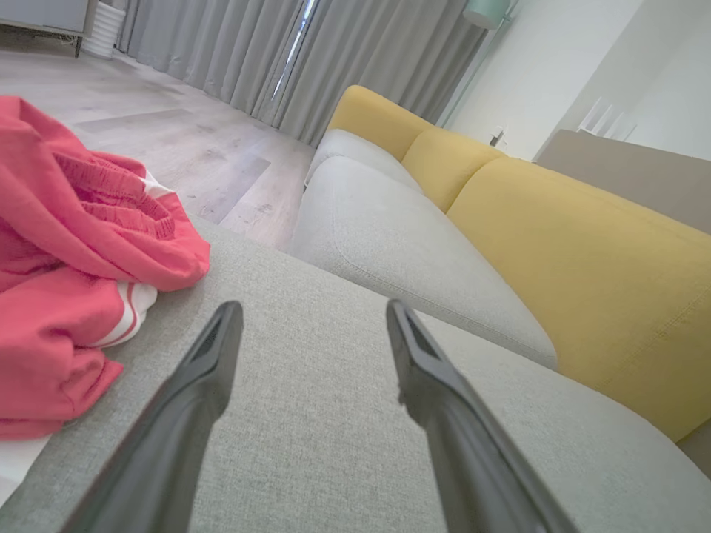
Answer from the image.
Pixel (x=5, y=492): more than 30 cm from the lens or not?
(1) No (2) Yes
=> (1) No
What distance separates pixel (x=395, y=288) from the camera?
(1) 65.6 cm (2) 33.5 cm (3) 17.1 cm
=> (1) 65.6 cm
the depth at pixel (x=381, y=451)?
(1) 135.5 cm (2) 76.4 cm (3) 43.1 cm (4) 24.3 cm
=> (4) 24.3 cm
